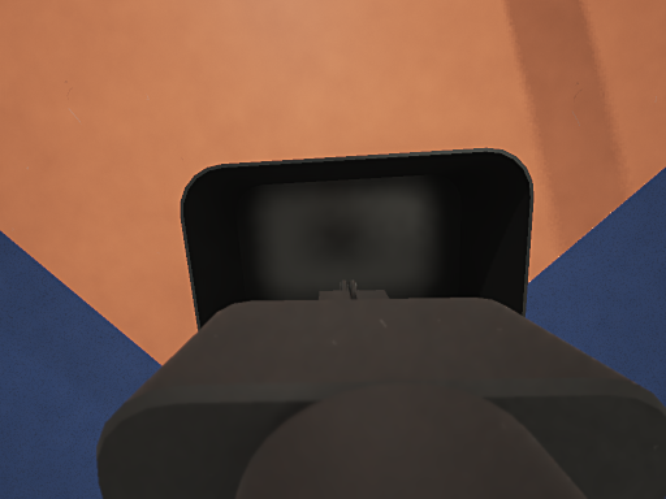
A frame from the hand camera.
The distance from the camera to the spot at pixel x=57, y=445 is 41in.
Straight-line distance, the bin at x=360, y=228 to the spot at pixel x=234, y=25: 9in.
The camera sees the bin at x=360, y=228 at a depth of 9in.
The z-distance from the camera to the spot at pixel x=277, y=66 is 8in.
